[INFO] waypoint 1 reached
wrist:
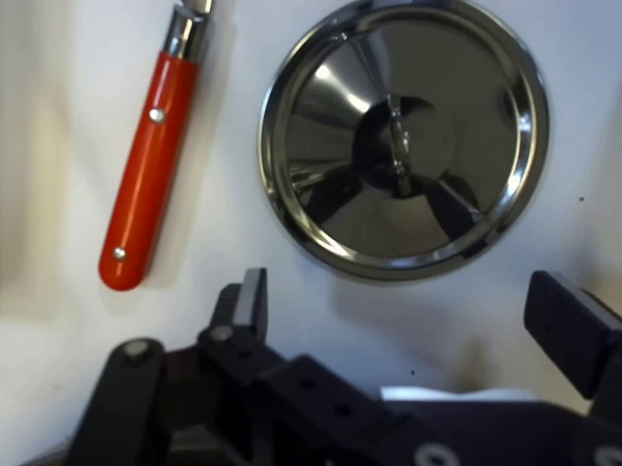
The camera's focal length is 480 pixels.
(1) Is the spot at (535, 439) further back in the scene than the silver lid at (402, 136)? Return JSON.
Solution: {"result": false}
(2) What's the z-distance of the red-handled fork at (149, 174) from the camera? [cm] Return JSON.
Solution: {"result_cm": 16}
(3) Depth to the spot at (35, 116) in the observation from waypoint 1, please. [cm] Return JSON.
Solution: {"result_cm": 17}
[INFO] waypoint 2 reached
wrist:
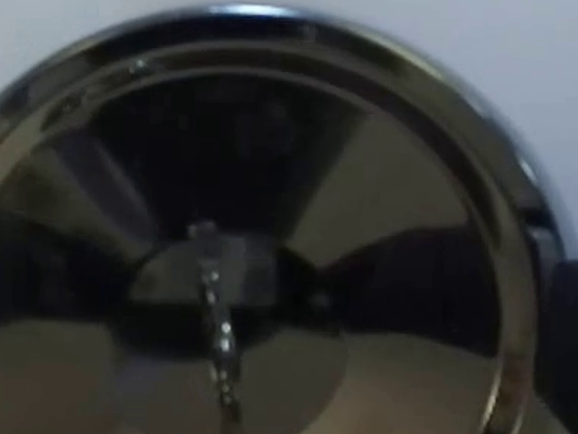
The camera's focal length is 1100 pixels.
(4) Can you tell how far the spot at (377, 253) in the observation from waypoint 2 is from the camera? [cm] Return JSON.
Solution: {"result_cm": 17}
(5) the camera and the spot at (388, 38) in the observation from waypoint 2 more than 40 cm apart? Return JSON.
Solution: {"result": false}
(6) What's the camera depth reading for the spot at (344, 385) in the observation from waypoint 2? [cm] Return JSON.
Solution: {"result_cm": 17}
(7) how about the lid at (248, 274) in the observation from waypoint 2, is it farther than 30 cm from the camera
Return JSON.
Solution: {"result": false}
